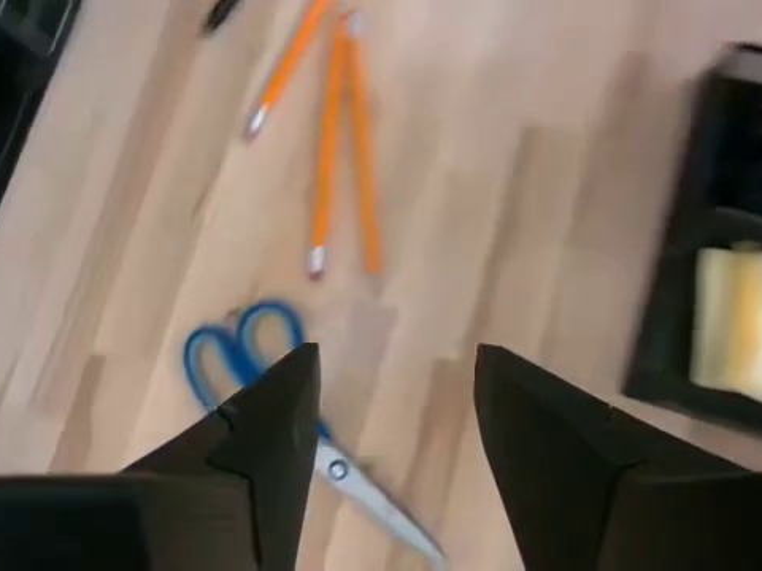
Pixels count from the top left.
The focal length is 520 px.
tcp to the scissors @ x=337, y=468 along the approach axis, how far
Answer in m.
0.140 m.
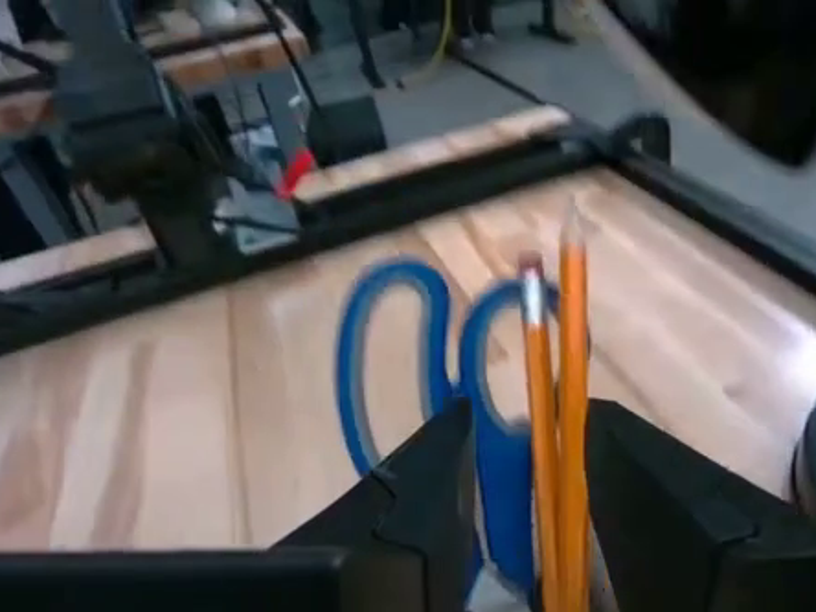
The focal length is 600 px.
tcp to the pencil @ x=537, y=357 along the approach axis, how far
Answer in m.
0.050 m.
